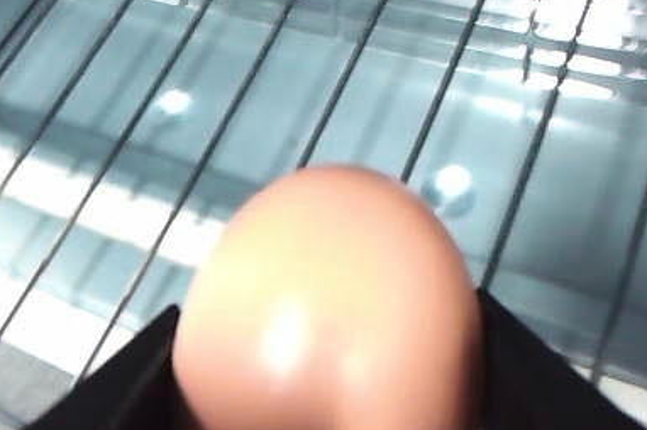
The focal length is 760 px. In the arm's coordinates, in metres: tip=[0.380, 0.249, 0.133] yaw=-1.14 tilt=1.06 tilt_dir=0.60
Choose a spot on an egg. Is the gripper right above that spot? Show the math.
Egg: pixel (331, 336)
Spot straight below the gripper: (329, 321)
Error right in the image ≈ 0.009 m
Error up in the image ≈ -0.016 m
Image right, in the arm's axes = (cos(yaw), sin(yaw)) = (cos(-1.14), sin(-1.14)) = (0.418, -0.909)
Image up, in the arm's axes = (-sin(yaw), cos(yaw)) = (0.909, 0.418)
Move = error right × image right + error up × image up = 0.009 × (0.418, -0.909) + (-0.016) × (0.909, 0.418) = (-0.011, -0.015) m
Goal = tip + move = (0.380, 0.249) + (-0.011, -0.015) = (0.369, 0.234) m
Distance to move = √((-0.011)² + (-0.015)²) = 0.019 m
Lined up (within 0.02 m)? 0.019 < 0.02, so yes
